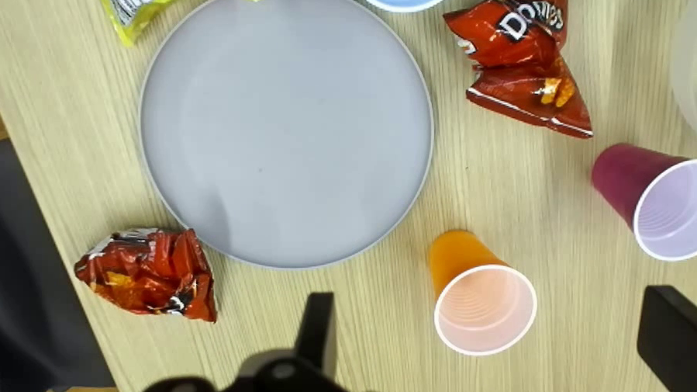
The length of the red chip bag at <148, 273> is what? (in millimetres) 122 mm.
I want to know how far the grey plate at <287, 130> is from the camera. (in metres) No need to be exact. 0.53 m.
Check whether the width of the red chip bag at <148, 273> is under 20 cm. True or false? True.
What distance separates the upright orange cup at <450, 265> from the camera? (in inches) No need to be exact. 21 in.
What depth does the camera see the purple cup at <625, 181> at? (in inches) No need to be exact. 20 in.
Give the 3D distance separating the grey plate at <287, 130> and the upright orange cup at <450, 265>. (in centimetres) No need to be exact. 20 cm.
